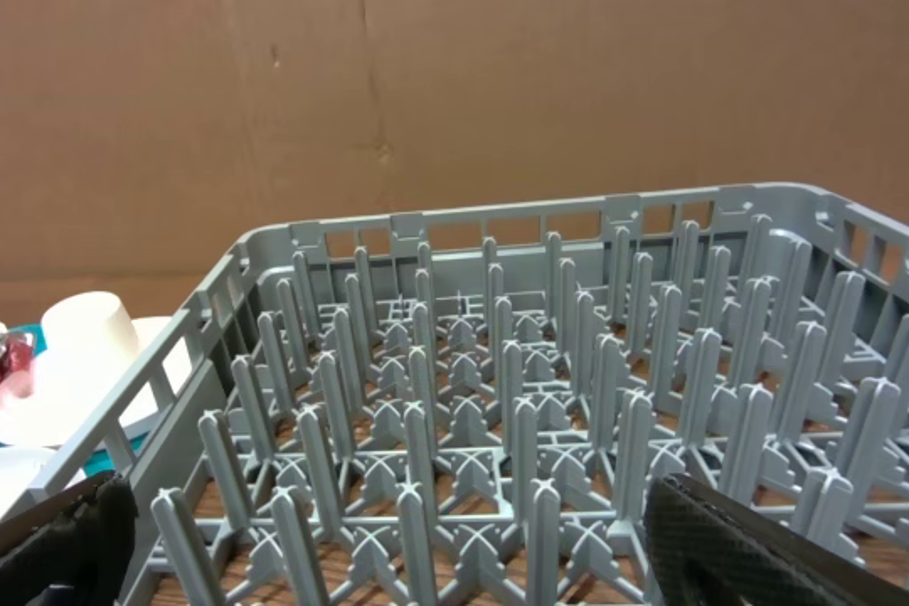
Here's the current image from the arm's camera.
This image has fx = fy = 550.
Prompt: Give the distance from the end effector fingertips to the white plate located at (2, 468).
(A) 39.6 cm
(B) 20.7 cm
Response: A

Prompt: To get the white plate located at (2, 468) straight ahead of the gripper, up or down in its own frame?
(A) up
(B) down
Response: B

